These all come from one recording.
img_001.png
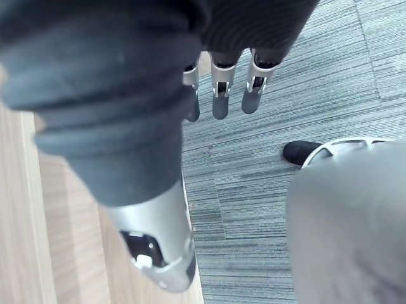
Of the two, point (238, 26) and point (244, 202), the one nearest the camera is point (238, 26).
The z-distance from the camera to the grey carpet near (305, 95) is 55 cm.
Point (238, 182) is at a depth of 62 cm.
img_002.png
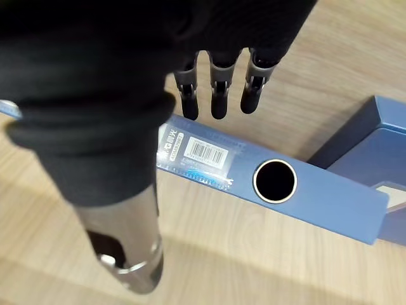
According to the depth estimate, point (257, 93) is 16 cm from the camera.
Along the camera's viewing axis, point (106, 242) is 7 cm out.
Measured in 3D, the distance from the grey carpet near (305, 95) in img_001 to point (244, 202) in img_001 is 37 cm.
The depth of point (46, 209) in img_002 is 28 cm.
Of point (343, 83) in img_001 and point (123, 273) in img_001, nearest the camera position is point (343, 83) in img_001.
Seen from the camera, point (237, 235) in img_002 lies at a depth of 33 cm.
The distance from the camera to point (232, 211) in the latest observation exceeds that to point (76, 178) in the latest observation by 30 cm.
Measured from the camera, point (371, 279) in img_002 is 34 cm away.
